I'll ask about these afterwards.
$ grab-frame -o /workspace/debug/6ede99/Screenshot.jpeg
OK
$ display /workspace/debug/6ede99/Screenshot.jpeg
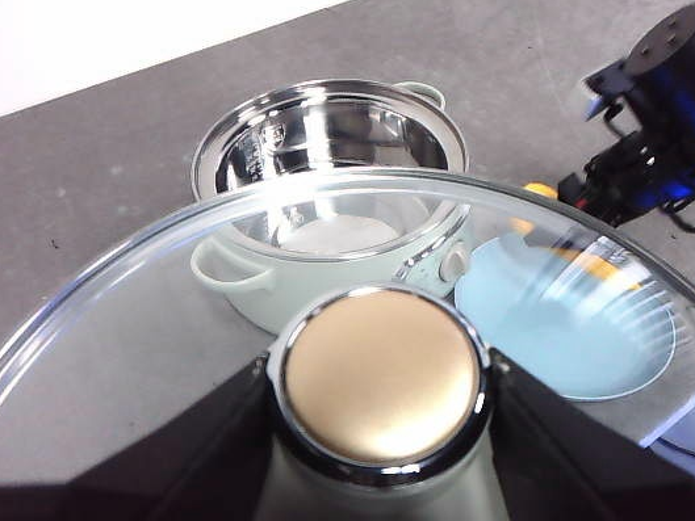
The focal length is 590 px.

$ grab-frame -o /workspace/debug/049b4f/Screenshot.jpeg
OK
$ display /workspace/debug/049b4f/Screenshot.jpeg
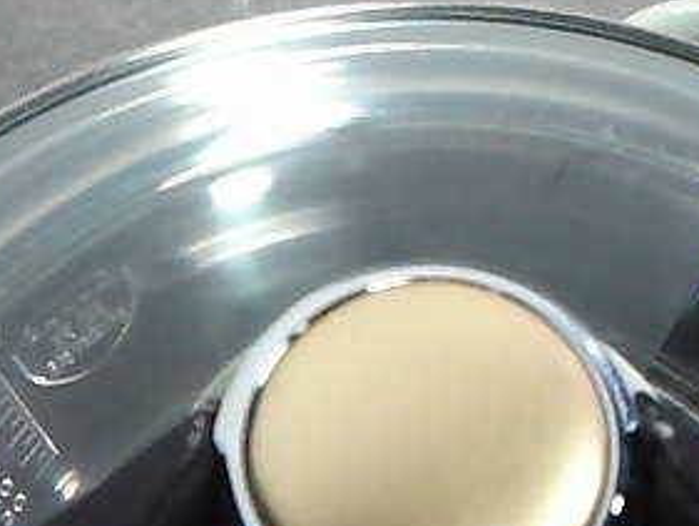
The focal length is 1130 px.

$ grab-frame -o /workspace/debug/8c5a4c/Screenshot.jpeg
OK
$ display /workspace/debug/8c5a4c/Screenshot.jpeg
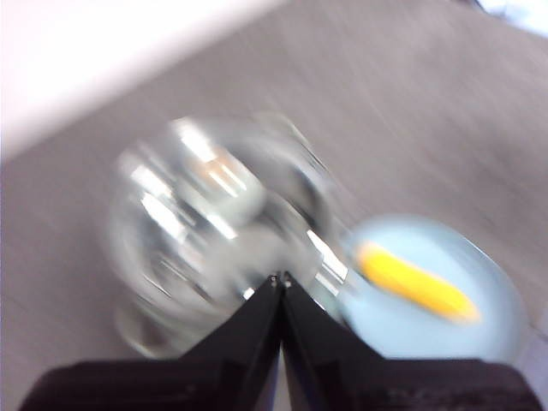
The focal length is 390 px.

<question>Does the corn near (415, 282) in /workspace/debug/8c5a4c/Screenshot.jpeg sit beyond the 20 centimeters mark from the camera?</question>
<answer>yes</answer>
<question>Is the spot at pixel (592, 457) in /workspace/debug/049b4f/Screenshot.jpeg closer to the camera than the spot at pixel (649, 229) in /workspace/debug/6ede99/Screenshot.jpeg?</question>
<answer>yes</answer>
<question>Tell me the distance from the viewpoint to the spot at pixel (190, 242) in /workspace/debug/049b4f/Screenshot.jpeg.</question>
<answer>20.3 centimeters</answer>
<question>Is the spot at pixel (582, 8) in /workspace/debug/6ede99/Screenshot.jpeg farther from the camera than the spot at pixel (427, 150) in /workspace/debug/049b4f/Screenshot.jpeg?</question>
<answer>yes</answer>
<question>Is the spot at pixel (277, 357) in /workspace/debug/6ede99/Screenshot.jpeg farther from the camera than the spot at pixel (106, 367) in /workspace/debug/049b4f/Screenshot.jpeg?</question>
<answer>no</answer>
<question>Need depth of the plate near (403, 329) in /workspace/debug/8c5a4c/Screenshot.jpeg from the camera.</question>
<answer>45.3 centimeters</answer>
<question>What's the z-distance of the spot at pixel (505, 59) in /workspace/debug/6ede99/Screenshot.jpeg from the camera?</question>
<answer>82.9 centimeters</answer>
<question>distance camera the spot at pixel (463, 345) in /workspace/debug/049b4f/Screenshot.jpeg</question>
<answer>11.3 centimeters</answer>
